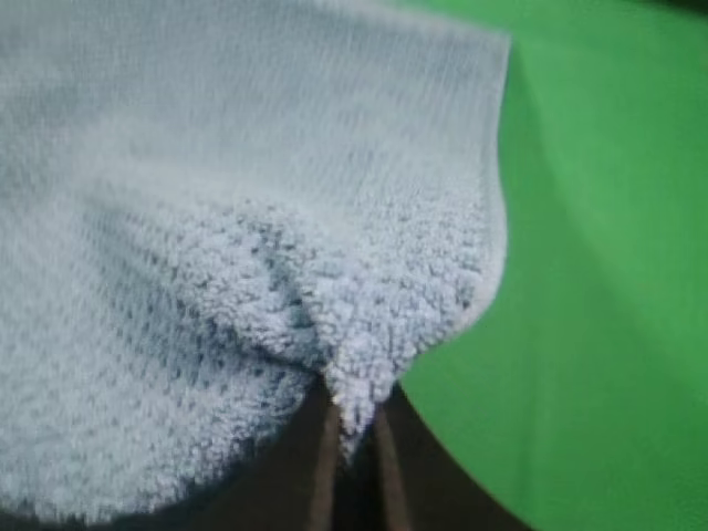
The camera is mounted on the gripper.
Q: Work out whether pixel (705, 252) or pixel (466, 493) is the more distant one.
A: Pixel (705, 252).
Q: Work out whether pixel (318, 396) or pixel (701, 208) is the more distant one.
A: Pixel (701, 208).
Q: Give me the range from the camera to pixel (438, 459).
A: 8 centimetres.
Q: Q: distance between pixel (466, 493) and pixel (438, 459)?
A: 1 centimetre.
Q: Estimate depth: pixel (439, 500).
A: 7 centimetres.
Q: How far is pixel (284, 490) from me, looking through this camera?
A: 7 centimetres.
